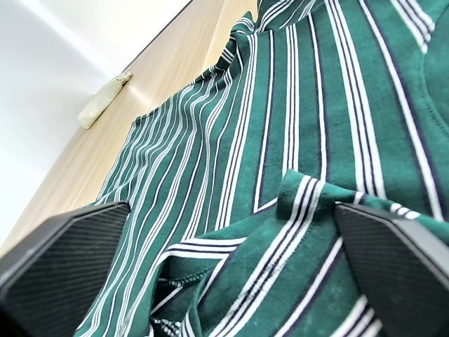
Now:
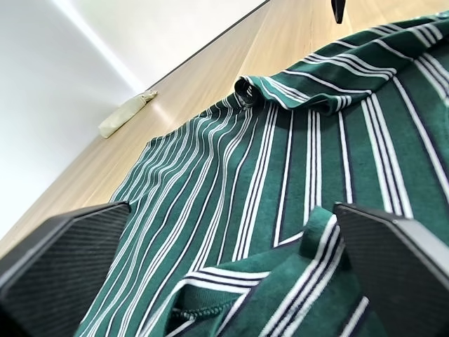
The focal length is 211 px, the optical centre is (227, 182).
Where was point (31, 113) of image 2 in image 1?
[6, 113]
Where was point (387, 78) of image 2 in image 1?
moved
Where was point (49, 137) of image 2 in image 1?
[29, 136]
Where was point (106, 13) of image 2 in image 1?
out of view
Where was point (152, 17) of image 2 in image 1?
out of view
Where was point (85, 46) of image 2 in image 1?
[48, 34]
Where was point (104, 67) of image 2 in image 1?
[73, 53]
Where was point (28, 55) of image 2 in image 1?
out of view
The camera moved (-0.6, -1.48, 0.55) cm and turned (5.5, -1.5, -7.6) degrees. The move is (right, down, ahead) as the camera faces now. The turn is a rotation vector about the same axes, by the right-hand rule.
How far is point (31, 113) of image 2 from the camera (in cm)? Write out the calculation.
Same point in image 1: (6, 113)
Lens distortion: small
Without the rotation = (6, 113) rotated by (-5.5, 1.5, 7.6) degrees = (33, 110)
Disparity in y = 110 - 113 = -3 px, too small to triangulate
Depth ≈ 63.6 cm
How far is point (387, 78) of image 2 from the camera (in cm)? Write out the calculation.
Same point in image 1: it moved, so can't triangulate
Depth ≈ 16.2 cm
